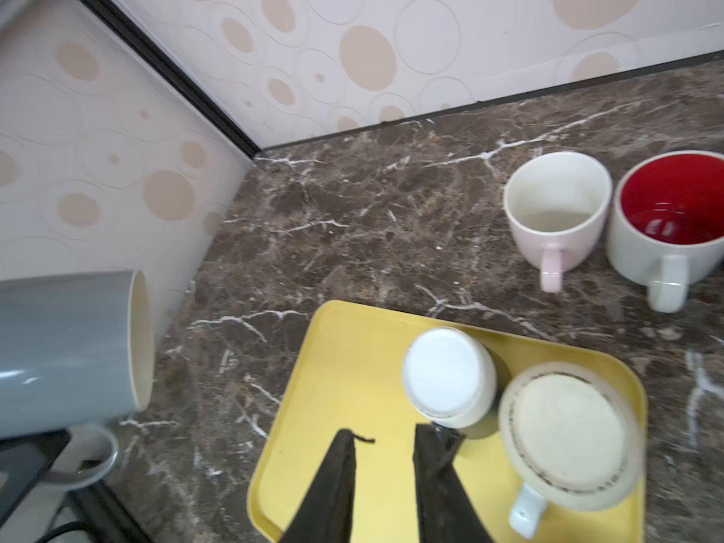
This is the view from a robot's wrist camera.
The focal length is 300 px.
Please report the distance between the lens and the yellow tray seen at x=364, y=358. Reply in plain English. I'd say 39cm.
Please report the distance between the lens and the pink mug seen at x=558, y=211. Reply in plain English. I'd say 31cm.
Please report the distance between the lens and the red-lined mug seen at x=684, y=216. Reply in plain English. I'd say 29cm.
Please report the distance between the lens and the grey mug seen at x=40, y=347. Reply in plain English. I'd say 15cm.
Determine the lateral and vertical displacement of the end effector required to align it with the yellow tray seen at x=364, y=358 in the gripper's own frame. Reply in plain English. Move the gripper 2cm left and 19cm down.
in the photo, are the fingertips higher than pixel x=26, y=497 Yes.
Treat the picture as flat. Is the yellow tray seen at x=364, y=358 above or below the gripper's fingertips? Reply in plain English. In the picture, the yellow tray seen at x=364, y=358 is above the gripper's fingertips.
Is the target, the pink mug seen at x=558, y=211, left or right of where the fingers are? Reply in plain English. Right, judging by the image.
